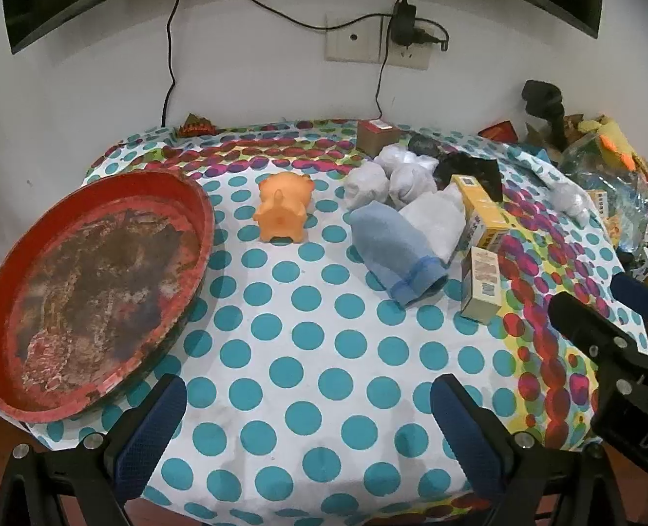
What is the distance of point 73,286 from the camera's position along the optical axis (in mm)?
247

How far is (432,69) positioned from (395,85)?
0.075 meters

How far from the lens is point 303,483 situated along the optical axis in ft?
0.503

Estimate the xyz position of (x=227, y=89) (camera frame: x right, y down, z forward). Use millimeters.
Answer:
(-157, -300, 431)

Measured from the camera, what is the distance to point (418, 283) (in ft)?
0.746

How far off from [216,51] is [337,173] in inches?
11.68

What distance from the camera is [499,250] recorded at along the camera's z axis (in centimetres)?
29.6

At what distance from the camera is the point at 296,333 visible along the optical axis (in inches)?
8.96

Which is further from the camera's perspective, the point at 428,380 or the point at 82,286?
the point at 82,286

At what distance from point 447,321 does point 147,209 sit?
0.359 metres

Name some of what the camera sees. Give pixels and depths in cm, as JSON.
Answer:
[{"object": "round table", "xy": [309, 350], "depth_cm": 21.8}, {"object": "empty red tray", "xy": [207, 224], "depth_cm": 25.2}, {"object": "blue sock", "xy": [400, 250], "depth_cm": 23.0}, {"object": "beige box", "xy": [482, 281], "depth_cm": 22.8}, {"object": "black bag", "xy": [470, 168], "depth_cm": 33.8}, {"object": "orange pig toy", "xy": [285, 207], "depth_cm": 26.2}]

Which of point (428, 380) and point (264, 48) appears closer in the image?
point (428, 380)

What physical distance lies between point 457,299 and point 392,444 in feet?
0.459

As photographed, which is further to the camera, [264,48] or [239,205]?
[264,48]

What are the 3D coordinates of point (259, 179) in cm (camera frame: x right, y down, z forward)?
(-8.1, -10.8, 36.6)

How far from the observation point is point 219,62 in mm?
390

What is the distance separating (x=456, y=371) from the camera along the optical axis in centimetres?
20.7

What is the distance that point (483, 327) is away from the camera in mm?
233
